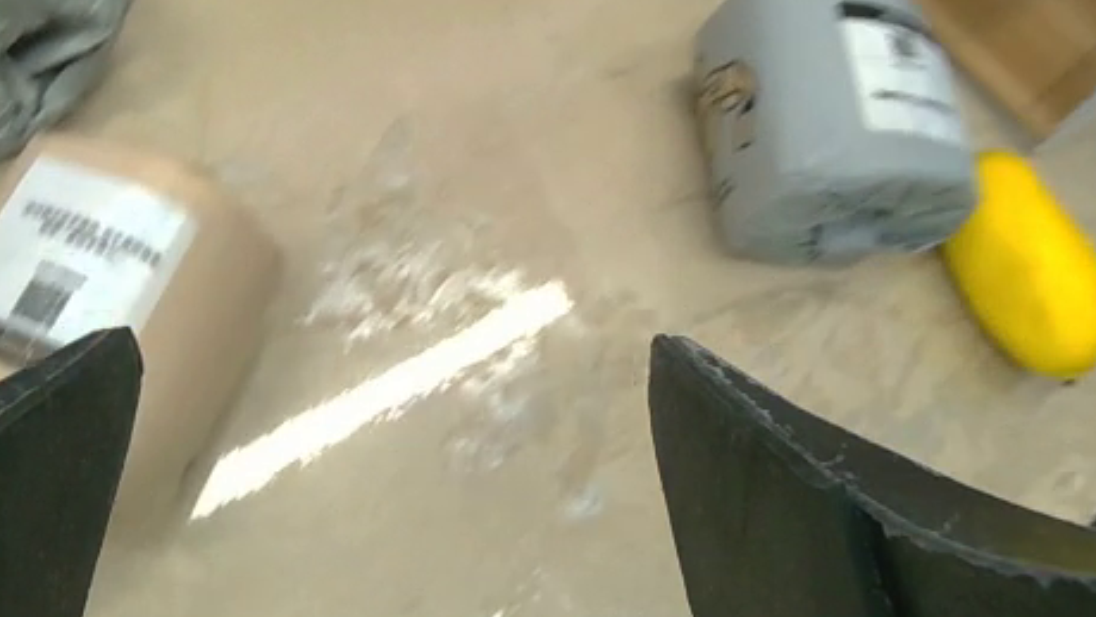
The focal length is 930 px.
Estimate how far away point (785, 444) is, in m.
0.096
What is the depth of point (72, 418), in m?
0.120
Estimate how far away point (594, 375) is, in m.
0.424
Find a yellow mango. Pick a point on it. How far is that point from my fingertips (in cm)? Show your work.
Where the fingertips would meet: pixel (390, 356), depth ≈ 14.8 cm
Yellow mango: pixel (1028, 268), depth ≈ 44.4 cm
Forward = object depth − fingertip depth = 44.4 − 14.8 = 29.6 cm
Right of the fingertips ≈ 29.1 cm
Down from the fingertips ≈ 0.7 cm
Straight-line distance = √(forward² + right² + down²) = √(29.6² + 29.1² + 0.7²) = 41.5 cm
